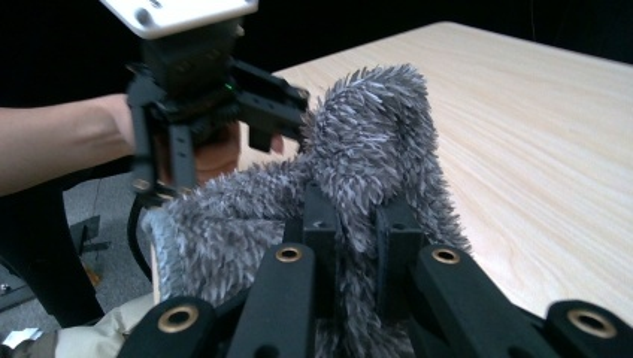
Prompt: Is the cloth located at (359, 163) less than 20 cm away from where the picture was taken?
Response: Yes

Prompt: When you look at this picture and think about how far things are from the camera, which would you say is nearer, pixel (335, 212) or pixel (568, 155)?
Response: Pixel (335, 212)

Prompt: Need the closer of pixel (142, 93) and pixel (347, 208) to the camera.
Response: Pixel (347, 208)

Prompt: is pixel (596, 30) further away than 200 cm from cam
Response: No

